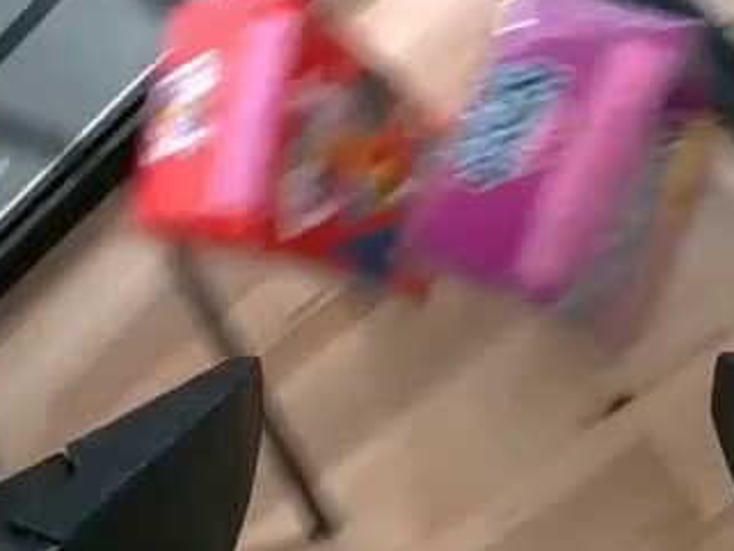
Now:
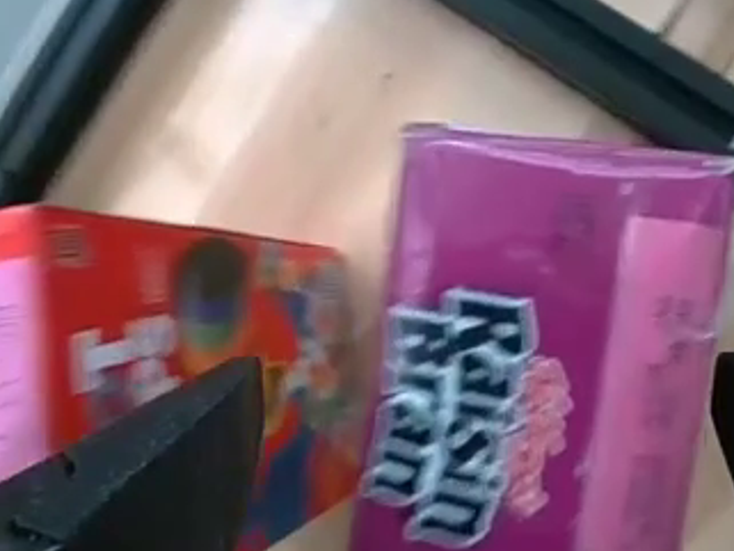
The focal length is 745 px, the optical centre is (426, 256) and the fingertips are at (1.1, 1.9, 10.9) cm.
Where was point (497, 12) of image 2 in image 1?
out of view
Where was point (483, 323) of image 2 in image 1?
[539, 75]
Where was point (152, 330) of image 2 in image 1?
[339, 97]
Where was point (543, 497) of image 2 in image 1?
[532, 168]
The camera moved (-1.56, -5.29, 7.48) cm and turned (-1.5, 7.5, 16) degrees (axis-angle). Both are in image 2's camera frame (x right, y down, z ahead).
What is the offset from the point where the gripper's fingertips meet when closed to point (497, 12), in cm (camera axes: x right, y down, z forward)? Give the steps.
In image 1: out of view, so can't triangulate
Depth ≈ 20.5 cm
Right of the camera = (x − centre x) × depth ÷ focal length = (497 − 426) × 20.5 ÷ 745 = 2.0 cm
Down from the camera = (y − centre y) × depth ÷ focal length = (12 − 256) × 20.5 ÷ 745 = -6.7 cm
From the fingertips = (right, down, depth) − fingertips = (2.0, -6.7, 20.5) − (1.1, 1.9, 10.9) = (0.9, -8.6, 9.6) cm
Between the fingers? no
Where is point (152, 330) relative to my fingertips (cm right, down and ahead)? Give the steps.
In image 1: (339, 97)
Lens distortion: small
With the camera's turn undone = (339, 97) rotated by (1.5, -7.5, -16) degrees = (193, 117)
Disparity in y = 117 − 330 = -213 px
Pixels from centre = 117 − 256 = -139 px
Depth = (focal length × move down − pixels from centre × move ahead) ÷ disparity = (745 × (-5.29) − (-139) × 7.48) ÷ (-213) = (-3941.05 − (-1039.72)) ÷ (-213) = -2901.33 ÷ (-213) = 13.6 cm
Right of the camera = (x − centre x) × depth ÷ focal length = (152 − 426) × 13.6 ÷ 745 = -5.0 cm
Down from the camera = (y − centre y) × depth ÷ focal length = (330 − 256) × 13.6 ÷ 745 = 1.4 cm
From the fingertips = (right, down, depth) − fingertips = (-5.0, 1.4, 13.6) − (1.1, 1.9, 10.9) = (-6.1, -0.5, 2.7) cm
Between the fingers? no
